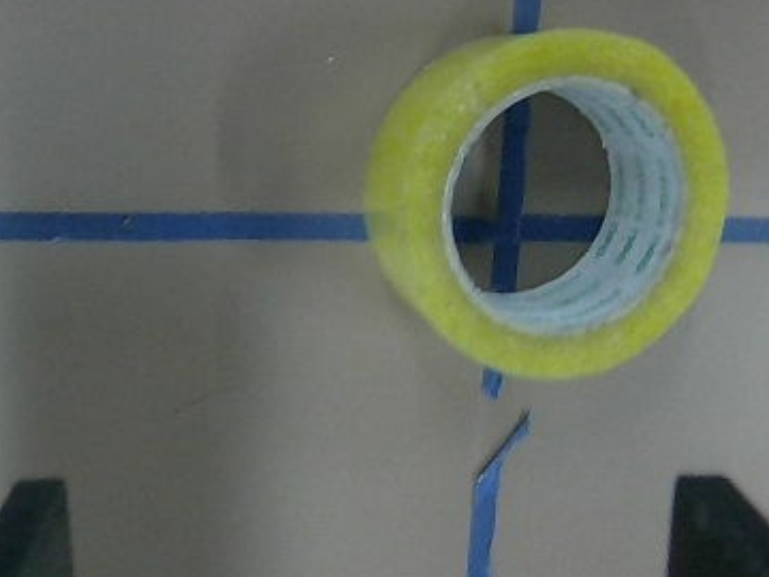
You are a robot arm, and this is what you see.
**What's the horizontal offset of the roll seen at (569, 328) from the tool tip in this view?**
right by 7 cm

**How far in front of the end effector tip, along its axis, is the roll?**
17 cm

